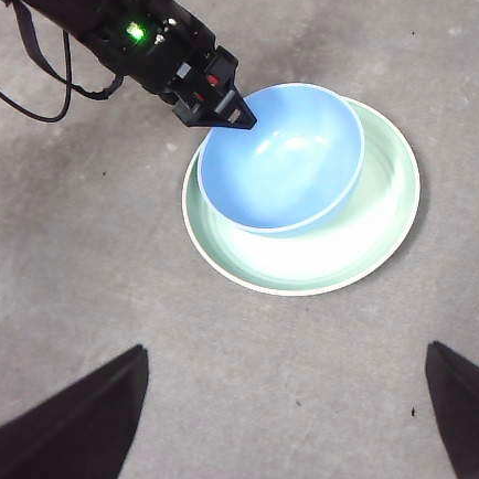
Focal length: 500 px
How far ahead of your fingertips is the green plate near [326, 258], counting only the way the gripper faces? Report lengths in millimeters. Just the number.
271

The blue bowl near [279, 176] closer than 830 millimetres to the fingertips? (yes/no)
Yes.

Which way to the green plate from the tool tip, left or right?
right

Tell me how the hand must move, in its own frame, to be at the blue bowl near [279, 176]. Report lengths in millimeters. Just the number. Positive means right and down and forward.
[-7, 36, 333]

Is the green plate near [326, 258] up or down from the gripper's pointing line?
down

